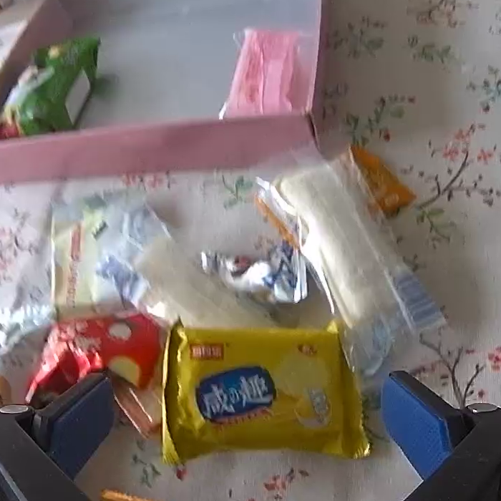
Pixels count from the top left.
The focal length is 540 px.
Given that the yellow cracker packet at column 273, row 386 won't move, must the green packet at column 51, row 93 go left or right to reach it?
Right
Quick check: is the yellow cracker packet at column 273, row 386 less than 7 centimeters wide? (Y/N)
Y
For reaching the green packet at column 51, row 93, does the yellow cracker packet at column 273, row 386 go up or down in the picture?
Up
